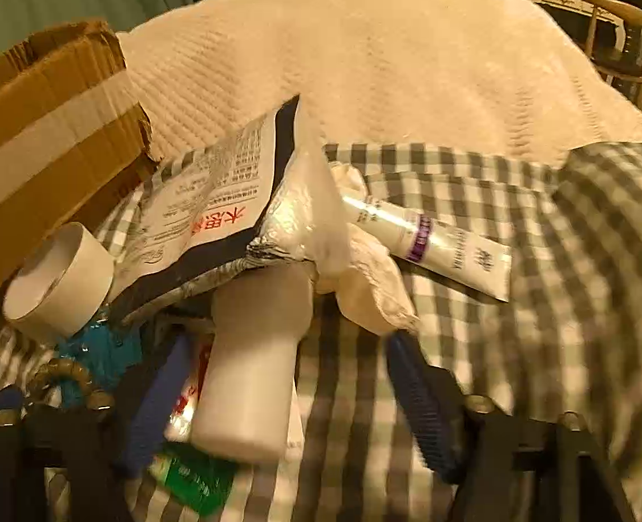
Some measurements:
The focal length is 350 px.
Range to the spot at [477, 89]?
A) 0.147 m B) 0.275 m

B

Need depth of the spot at [97, 228] from the camera.
A) 0.958 m B) 0.226 m C) 0.465 m

B

Tell me how far into the scene the spot at [493, 278] sits, measured from the camera.
A) 0.329 m B) 0.082 m C) 0.164 m

C

Would you say the spot at [148, 308] or the spot at [285, 23] is farther from the camera?
A) the spot at [148, 308] B) the spot at [285, 23]

B

How far is the spot at [188, 260] from me, looking through this camera?
A) 0.101 m B) 0.161 m C) 0.258 m

A

The spot at [148, 308] is how far from the spot at [493, 278]?
A) 0.157 m B) 0.036 m C) 0.075 m D) 0.017 m

A

What depth does the camera see the spot at [540, 149] at?
A) 0.125 m B) 0.217 m C) 0.377 m

B

How far apart, point to point, are the spot at [188, 260] and the spot at [97, 228]?
A) 0.658 m B) 0.344 m C) 0.180 m D) 1.256 m

C

